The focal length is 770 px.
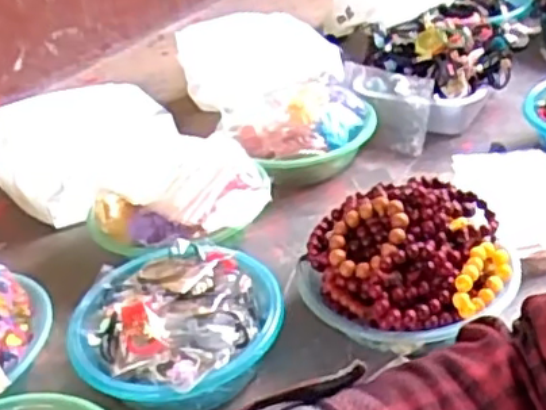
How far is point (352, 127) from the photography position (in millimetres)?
1141

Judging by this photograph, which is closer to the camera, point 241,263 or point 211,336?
point 211,336

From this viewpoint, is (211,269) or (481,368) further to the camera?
(211,269)

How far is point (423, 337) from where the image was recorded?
77.5 cm

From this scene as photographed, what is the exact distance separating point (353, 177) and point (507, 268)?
1.233 feet

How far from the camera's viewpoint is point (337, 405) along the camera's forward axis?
32.1 cm

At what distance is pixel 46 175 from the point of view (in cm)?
132.7

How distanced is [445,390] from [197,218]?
25.83 inches

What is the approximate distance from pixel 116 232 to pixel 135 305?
19.6 centimetres

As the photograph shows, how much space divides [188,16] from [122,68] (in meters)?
0.303

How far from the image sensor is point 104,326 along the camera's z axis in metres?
0.822

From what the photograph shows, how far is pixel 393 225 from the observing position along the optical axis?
79.2 cm

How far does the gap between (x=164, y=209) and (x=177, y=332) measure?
200 millimetres

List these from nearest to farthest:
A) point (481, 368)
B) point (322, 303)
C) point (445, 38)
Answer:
1. point (481, 368)
2. point (322, 303)
3. point (445, 38)

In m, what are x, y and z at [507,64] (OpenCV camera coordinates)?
(0.369, -0.221, 1.207)

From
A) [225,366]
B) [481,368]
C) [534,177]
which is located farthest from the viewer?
[534,177]

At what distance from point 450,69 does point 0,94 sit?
0.938 metres

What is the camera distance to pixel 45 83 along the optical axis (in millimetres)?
1675

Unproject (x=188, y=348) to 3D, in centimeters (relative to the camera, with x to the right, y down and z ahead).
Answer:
(-8.3, 14.2, 76.4)

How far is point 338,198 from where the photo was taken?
1.136 meters

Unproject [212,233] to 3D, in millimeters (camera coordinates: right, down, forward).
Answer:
(-73, 35, 938)

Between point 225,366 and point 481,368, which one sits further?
point 225,366

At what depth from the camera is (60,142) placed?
1.335m
